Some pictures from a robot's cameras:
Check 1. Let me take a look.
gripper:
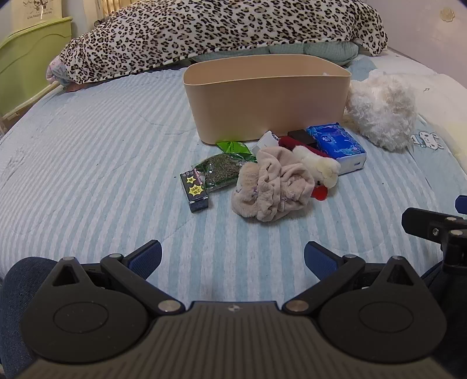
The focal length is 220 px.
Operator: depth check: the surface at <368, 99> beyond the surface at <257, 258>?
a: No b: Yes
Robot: b: Yes
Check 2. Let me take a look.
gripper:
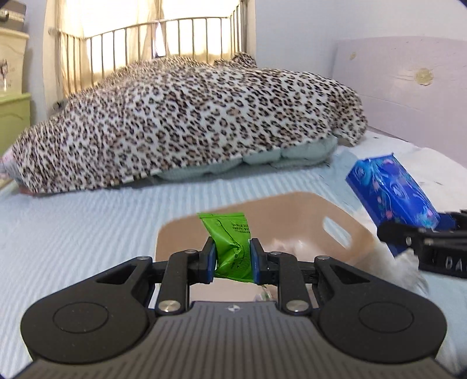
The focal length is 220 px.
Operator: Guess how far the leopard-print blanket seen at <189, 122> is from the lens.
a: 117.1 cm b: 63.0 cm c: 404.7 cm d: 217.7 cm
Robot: b: 63.0 cm
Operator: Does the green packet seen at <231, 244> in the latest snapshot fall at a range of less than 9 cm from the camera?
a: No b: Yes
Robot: a: No
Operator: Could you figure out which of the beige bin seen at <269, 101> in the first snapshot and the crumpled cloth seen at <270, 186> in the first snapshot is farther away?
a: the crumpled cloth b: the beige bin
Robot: b: the beige bin
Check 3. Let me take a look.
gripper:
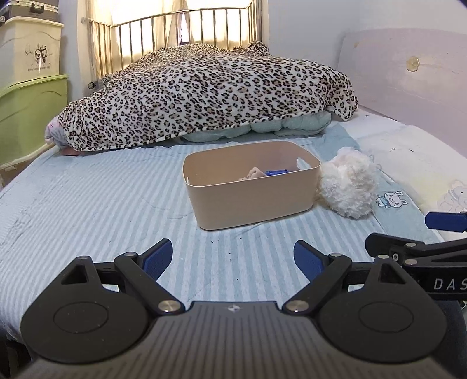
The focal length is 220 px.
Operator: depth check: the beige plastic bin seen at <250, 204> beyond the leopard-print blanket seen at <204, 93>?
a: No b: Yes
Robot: a: No
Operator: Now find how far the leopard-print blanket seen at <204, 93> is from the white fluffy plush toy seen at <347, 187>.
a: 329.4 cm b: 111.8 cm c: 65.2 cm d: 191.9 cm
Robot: c: 65.2 cm
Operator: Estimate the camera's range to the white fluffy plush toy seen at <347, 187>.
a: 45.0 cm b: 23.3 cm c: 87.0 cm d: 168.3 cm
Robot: a: 45.0 cm
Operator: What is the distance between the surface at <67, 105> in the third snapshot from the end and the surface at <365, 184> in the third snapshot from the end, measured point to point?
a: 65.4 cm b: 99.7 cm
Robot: b: 99.7 cm
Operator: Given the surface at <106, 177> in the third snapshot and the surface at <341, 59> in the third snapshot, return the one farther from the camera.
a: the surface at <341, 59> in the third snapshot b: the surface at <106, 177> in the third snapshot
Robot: a: the surface at <341, 59> in the third snapshot
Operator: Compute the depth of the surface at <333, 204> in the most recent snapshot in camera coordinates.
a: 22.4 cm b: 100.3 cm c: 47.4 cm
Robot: c: 47.4 cm
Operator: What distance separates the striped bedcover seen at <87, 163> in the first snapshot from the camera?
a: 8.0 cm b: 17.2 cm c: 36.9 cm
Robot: c: 36.9 cm
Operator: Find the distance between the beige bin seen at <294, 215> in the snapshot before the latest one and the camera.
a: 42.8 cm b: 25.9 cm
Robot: a: 42.8 cm
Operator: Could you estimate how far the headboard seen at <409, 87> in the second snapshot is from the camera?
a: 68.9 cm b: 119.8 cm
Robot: a: 68.9 cm
